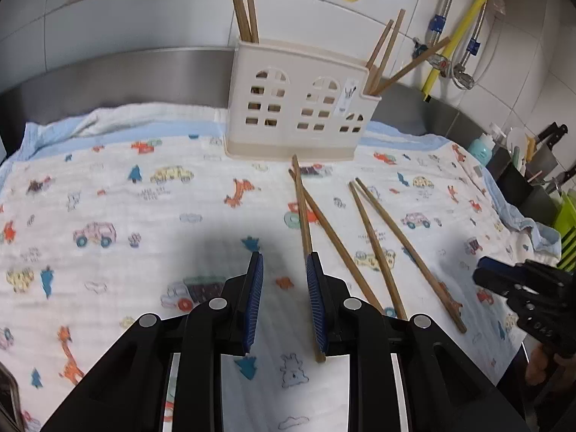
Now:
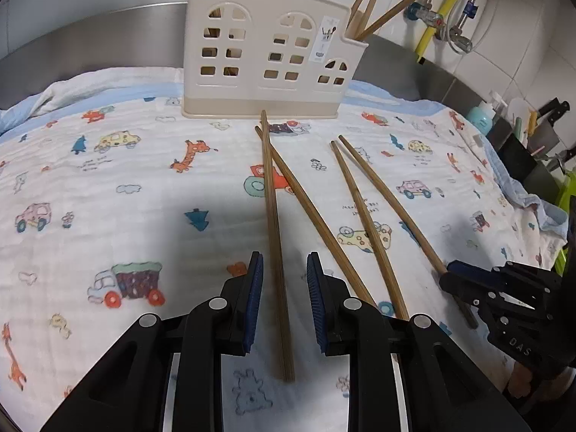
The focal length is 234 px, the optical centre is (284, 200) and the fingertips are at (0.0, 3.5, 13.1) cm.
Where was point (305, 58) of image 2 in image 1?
[331, 113]
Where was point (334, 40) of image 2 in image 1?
[354, 97]
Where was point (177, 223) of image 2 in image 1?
[235, 247]
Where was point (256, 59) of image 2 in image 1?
[292, 114]
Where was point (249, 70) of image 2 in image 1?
[285, 122]
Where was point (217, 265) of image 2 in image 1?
[268, 279]
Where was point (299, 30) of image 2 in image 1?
[327, 90]
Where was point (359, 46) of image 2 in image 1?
[374, 100]
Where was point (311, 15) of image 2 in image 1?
[337, 78]
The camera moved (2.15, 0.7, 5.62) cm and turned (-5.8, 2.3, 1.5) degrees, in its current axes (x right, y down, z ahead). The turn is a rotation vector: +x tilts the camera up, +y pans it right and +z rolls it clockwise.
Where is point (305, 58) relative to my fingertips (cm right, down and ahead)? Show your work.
Same point in image 1: (331, 113)
Lens distortion: too large to triangulate
Depth ~ 20.0 cm
Right of the camera ~ 2.1 cm
Down from the camera ~ -14.0 cm
Offset = (right, down, depth) - fingertips = (2.1, -14.0, 20.0) - (0.0, 3.5, 13.1) = (2.1, -17.5, 6.9) cm
If I closed now, would that point be between the fingertips? no
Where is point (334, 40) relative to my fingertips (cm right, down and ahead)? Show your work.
Same point in image 1: (354, 97)
Lens distortion: too large to triangulate
Depth ~ 18.9 cm
Right of the camera ~ 5.0 cm
Down from the camera ~ -15.9 cm
Offset = (right, down, depth) - fingertips = (5.0, -15.9, 18.9) - (0.0, 3.5, 13.1) = (5.0, -19.4, 5.8) cm
If I closed now, would that point be between the fingertips? no
